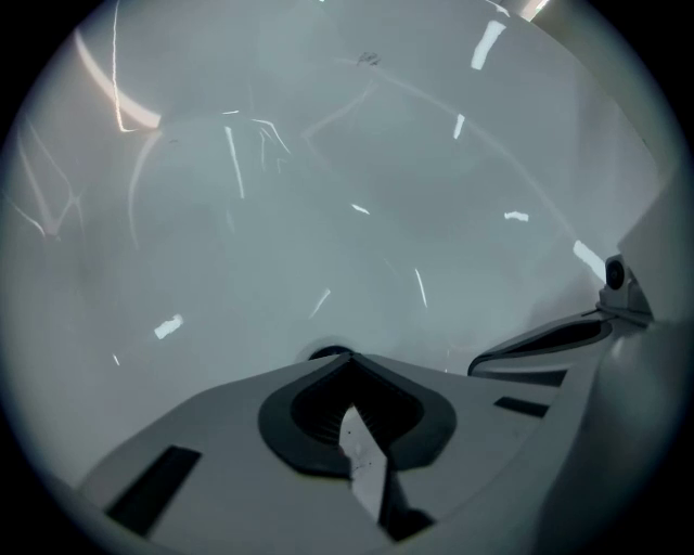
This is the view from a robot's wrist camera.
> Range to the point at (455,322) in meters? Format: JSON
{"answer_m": 0.168}
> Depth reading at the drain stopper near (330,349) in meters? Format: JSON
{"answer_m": 0.152}
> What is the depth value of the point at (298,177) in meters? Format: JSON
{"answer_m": 0.194}
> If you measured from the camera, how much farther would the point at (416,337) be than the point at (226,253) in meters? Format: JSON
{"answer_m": 0.022}
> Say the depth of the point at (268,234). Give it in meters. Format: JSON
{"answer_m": 0.168}
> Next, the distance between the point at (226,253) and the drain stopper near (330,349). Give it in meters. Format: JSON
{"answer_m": 0.146}
